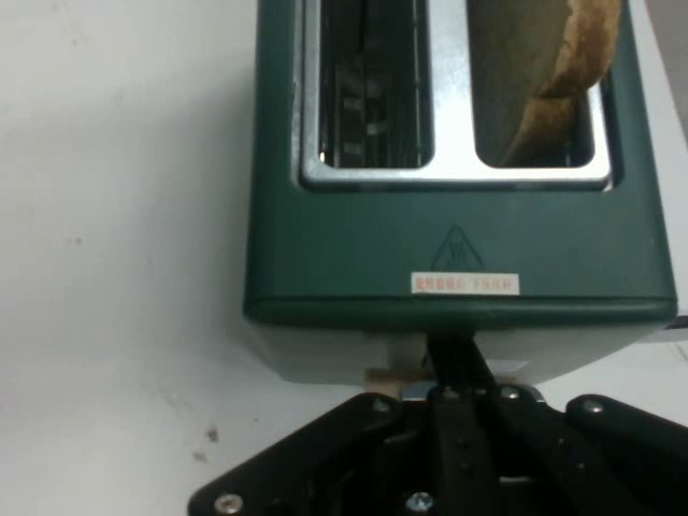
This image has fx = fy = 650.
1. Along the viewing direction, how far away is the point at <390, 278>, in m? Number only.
0.188
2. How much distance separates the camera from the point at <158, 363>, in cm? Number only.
34.7
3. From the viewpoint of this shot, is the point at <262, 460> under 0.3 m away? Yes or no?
yes
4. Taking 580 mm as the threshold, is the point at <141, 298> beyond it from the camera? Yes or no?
no
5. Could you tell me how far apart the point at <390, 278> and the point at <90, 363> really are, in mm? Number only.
223
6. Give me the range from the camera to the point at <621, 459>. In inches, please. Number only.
5.1
